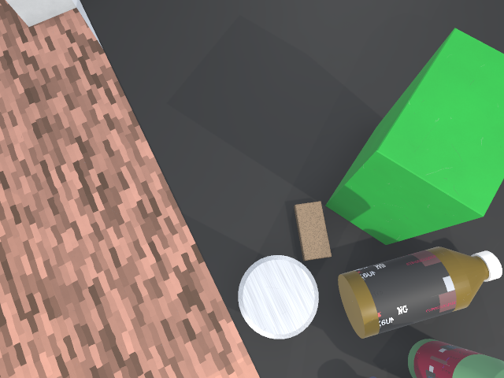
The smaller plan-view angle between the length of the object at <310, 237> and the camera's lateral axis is 82 degrees.
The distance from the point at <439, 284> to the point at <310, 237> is 5.3 inches.
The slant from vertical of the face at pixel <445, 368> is 0 degrees.
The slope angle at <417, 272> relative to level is 29 degrees.
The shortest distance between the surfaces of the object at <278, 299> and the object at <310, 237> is 0.7 inches.
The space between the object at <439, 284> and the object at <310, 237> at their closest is 1.0 inches.
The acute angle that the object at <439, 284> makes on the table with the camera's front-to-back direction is 75 degrees.
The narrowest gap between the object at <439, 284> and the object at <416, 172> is 0.6 inches.
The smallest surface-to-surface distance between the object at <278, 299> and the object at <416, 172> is 3.4 inches.
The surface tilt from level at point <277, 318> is 0 degrees.
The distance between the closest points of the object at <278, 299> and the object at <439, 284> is 1.6 inches.
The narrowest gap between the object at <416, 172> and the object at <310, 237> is 0.3 inches.
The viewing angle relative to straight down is 15 degrees.
